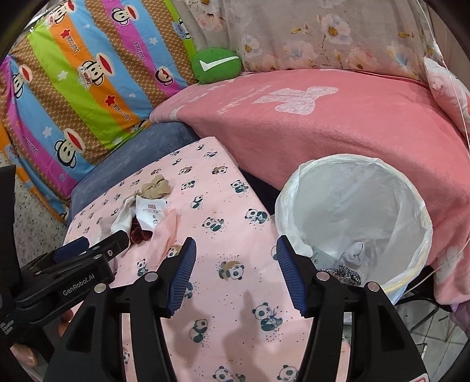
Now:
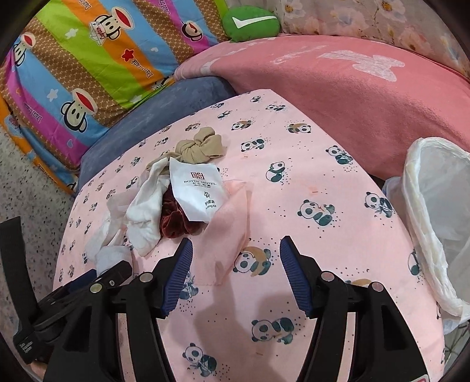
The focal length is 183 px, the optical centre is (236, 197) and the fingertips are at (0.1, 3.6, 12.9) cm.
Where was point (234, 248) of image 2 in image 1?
[164, 245]
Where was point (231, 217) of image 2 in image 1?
[163, 228]
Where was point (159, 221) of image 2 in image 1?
[129, 233]
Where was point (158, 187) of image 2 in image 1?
[129, 213]
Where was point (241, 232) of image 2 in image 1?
[168, 236]
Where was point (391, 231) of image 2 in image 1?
[260, 232]
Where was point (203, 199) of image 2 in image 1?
[152, 219]
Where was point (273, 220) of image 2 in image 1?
[189, 229]
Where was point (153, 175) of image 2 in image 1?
[126, 206]
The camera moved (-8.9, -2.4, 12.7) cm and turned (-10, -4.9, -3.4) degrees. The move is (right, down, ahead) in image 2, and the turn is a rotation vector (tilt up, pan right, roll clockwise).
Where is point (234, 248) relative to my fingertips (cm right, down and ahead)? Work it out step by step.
In image 1: (164, 245)
Lens distortion: too large to triangulate
Depth ≈ 15.5 cm
Right of the camera = (x - centre x) × depth / focal length = (234 - 236) × 15.5 / 183 = -0.2 cm
Down from the camera = (y - centre y) × depth / focal length = (248 - 197) × 15.5 / 183 = 4.3 cm
Offset = (right, down, depth) - fingertips = (-0.2, 4.3, 15.5) - (0.1, 3.6, 12.9) = (-0.3, 0.7, 2.6) cm
Between the fingers? no
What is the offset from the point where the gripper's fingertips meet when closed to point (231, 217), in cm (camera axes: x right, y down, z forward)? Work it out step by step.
In image 1: (163, 228)
Lens distortion: too large to triangulate
Depth ≈ 16.3 cm
Right of the camera = (x - centre x) × depth / focal length = (231 - 236) × 16.3 / 183 = -0.4 cm
Down from the camera = (y - centre y) × depth / focal length = (217 - 197) × 16.3 / 183 = 1.8 cm
Offset = (right, down, depth) - fingertips = (-0.4, 1.8, 16.3) - (0.1, 3.6, 12.9) = (-0.5, -1.8, 3.4) cm
Between the fingers? no
